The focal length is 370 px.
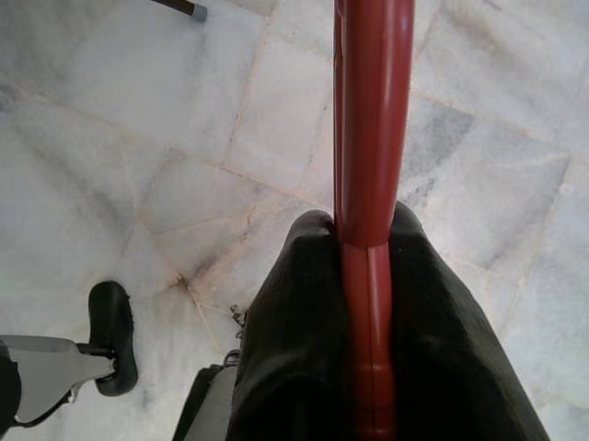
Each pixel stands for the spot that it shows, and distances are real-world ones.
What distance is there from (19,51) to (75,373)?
58.8 cm

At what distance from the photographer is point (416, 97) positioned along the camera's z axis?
2.163 feet

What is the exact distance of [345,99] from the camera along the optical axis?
60mm

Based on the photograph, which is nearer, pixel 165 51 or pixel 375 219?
pixel 375 219

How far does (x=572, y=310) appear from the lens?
24.97 inches

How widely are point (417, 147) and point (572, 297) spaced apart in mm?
369

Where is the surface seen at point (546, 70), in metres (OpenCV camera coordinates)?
(0.444, -0.254, 0.659)

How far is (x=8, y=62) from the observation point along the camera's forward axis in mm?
681

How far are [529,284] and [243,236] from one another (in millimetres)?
500

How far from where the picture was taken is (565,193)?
2.119 feet

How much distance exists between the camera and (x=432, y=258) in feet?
0.22

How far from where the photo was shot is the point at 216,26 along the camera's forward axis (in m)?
0.67

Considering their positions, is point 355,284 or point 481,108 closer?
point 355,284

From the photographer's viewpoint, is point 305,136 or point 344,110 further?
point 305,136

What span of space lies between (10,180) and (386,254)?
2.641 ft

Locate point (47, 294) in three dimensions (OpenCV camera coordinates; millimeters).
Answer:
(-440, 144, 655)

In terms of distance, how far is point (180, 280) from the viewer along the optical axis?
2.128 feet
